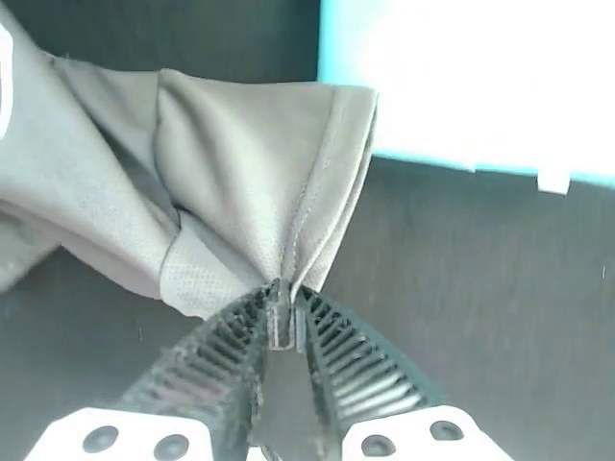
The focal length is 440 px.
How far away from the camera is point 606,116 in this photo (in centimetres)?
19.8

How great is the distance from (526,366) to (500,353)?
1.9cm

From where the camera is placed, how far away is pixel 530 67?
0.640ft

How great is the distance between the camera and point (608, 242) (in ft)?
0.839

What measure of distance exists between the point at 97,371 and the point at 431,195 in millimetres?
232

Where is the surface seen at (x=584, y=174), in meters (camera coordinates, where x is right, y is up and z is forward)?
(0.133, 0.024, 0.206)

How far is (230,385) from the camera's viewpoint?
0.294 feet

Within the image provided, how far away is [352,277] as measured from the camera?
261mm

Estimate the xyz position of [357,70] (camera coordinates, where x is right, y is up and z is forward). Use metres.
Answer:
(0.025, 0.069, 0.195)

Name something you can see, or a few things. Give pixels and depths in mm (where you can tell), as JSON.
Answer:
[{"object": "light blue shirt", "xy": [461, 78], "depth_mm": 196}, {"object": "grey shirt", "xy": [222, 192]}]

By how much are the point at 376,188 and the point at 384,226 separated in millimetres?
23

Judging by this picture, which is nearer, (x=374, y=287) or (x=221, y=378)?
(x=221, y=378)

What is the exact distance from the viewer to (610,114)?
0.198 m

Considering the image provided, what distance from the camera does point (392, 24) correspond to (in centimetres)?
19.0

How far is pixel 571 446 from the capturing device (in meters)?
0.292

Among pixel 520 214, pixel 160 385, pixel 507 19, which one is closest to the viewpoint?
pixel 160 385

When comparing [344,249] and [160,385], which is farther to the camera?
[344,249]

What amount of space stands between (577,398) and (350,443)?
0.916 feet
